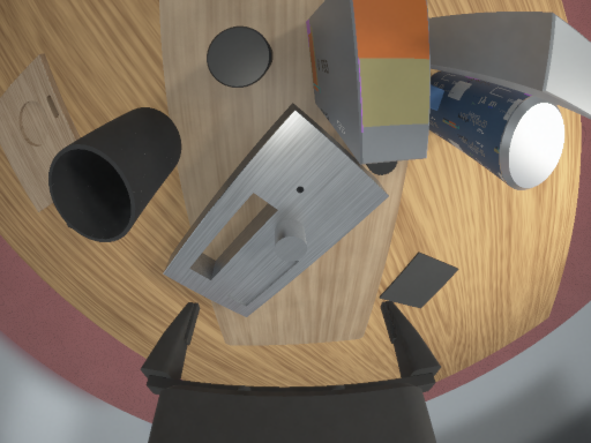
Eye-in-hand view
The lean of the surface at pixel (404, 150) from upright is 90°.
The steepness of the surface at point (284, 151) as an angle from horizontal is 0°.
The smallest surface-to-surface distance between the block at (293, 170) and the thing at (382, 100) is 1.2cm.
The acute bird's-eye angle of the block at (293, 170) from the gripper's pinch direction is 49°.
